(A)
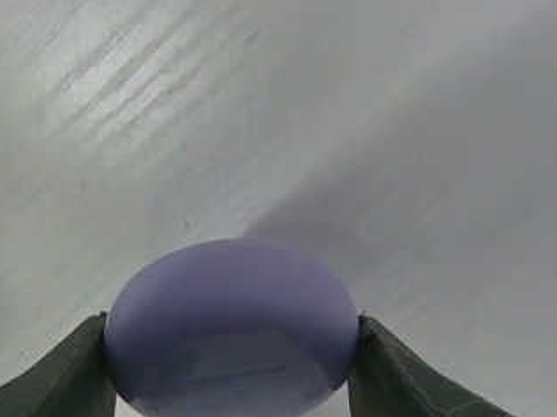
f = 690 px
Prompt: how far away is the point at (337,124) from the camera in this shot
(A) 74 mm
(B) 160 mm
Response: (B) 160 mm

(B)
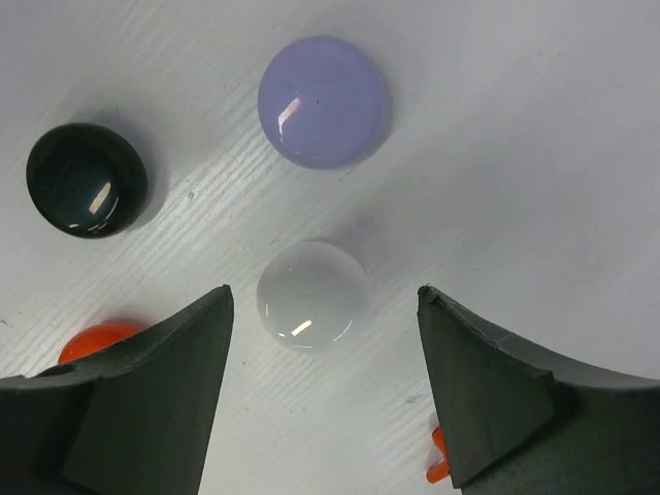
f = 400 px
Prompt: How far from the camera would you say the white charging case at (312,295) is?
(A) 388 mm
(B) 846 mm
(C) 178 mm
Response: (C) 178 mm

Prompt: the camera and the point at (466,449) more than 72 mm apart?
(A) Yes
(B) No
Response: (A) Yes

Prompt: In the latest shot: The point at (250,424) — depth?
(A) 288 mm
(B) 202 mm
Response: (B) 202 mm

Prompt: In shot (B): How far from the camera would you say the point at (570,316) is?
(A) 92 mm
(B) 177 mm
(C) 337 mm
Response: (B) 177 mm

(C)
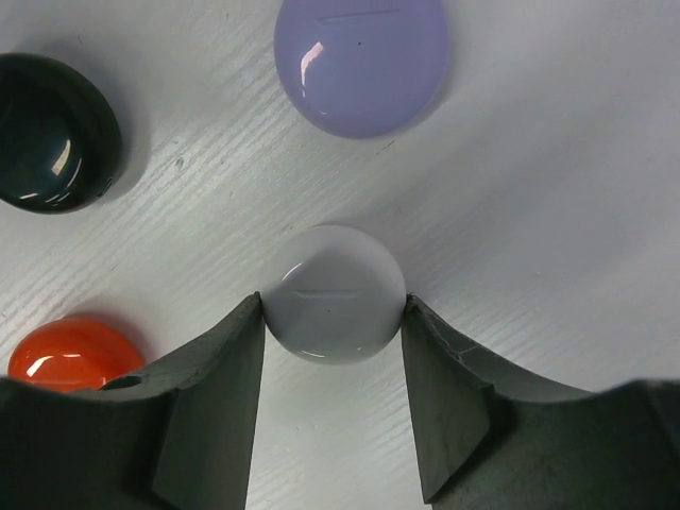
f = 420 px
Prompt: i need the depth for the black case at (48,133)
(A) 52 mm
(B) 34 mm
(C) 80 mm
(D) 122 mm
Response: (D) 122 mm

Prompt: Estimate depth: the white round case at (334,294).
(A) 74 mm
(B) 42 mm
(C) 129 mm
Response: (C) 129 mm

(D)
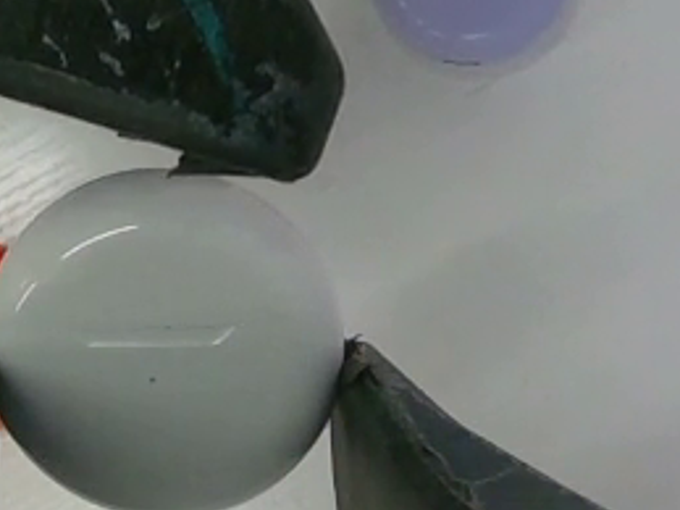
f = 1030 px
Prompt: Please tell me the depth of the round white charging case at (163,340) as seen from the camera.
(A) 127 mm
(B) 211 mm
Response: (A) 127 mm

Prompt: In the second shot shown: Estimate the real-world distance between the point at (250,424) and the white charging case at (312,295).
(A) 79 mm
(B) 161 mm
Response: (A) 79 mm

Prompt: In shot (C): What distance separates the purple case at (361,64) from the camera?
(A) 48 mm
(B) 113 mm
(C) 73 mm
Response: (B) 113 mm

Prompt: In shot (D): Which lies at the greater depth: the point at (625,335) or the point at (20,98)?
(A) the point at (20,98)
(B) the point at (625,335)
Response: (B) the point at (625,335)

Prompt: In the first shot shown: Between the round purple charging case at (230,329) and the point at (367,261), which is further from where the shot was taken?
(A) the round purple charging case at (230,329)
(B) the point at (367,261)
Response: (B) the point at (367,261)

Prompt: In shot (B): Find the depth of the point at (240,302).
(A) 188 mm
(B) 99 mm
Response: (A) 188 mm

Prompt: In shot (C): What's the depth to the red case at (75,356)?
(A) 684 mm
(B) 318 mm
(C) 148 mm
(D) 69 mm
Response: (C) 148 mm

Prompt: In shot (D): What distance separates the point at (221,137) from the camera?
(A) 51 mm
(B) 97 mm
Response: (B) 97 mm

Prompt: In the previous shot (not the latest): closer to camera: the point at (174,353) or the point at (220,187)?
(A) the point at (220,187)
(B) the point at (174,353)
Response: (B) the point at (174,353)

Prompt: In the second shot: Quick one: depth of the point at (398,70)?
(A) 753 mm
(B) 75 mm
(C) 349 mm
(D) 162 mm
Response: (D) 162 mm

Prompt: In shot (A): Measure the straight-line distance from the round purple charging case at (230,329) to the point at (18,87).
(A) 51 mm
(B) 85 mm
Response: (B) 85 mm

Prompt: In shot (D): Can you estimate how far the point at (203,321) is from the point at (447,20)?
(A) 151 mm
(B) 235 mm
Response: (A) 151 mm

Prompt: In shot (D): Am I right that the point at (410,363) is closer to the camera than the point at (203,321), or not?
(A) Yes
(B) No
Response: (B) No

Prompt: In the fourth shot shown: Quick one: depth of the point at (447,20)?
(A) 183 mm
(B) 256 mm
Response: (B) 256 mm

